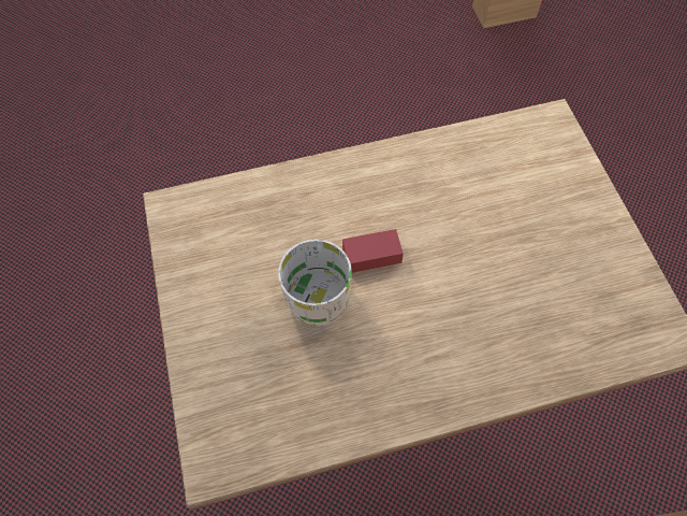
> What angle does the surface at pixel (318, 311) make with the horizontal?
About 89 degrees.
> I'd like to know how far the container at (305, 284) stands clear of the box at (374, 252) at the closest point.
About 14 millimetres.
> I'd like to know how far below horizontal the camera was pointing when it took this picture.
About 63 degrees.
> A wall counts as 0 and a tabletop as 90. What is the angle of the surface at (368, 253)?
About 90 degrees.
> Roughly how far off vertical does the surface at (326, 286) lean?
About 90 degrees.
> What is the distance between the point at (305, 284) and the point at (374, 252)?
About 124 millimetres.
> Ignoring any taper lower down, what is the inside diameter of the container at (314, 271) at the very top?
About 103 millimetres.
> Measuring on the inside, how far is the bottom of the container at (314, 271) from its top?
About 97 millimetres.
